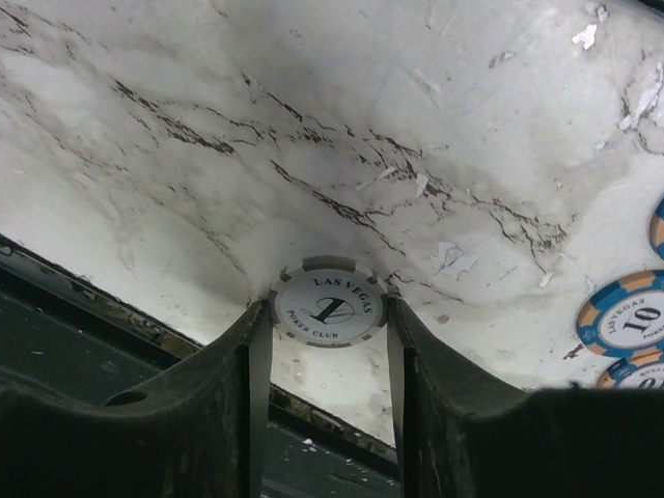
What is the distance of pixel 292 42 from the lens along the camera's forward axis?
9.9 centimetres

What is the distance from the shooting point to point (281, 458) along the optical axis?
21.7cm

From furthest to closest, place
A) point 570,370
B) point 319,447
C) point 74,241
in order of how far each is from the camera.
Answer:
point 319,447 > point 570,370 > point 74,241

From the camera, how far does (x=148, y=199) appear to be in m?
0.13

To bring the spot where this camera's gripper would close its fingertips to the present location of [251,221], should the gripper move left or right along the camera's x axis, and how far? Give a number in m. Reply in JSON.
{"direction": "left", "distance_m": 0.024}

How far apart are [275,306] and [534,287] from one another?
0.08 meters

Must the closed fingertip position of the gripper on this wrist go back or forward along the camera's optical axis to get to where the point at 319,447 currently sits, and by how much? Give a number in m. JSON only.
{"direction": "forward", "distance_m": 0.062}

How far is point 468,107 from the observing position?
0.11 meters

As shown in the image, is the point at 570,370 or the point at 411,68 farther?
the point at 570,370

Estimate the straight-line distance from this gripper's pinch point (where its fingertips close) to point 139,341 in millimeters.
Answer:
76

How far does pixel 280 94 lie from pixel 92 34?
4.2cm

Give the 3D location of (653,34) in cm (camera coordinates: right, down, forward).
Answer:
(7.0, -4.7, 9.4)

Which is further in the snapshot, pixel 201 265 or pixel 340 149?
pixel 201 265

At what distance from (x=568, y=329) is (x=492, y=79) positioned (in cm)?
9.6

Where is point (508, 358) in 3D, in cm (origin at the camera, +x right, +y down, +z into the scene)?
(6.6, 4.1, 16.4)

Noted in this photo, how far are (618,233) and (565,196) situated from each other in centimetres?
2.3

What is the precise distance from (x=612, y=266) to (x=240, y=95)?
4.69 inches

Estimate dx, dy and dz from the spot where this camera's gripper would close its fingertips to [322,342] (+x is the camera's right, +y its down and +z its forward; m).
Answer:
(-0.004, 0.012, 0.003)

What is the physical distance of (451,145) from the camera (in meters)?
0.11

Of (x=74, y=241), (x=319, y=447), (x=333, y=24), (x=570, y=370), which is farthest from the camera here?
(x=319, y=447)

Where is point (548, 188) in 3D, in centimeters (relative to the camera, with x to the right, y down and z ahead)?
(5.9, -1.6, 11.9)

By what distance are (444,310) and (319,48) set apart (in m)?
0.09

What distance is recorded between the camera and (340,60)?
101 mm

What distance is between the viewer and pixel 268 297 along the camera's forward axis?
0.15 m

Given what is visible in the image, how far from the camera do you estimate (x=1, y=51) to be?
10.4 cm

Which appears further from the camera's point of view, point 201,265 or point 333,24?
point 201,265

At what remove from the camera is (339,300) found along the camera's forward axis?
14.1 centimetres
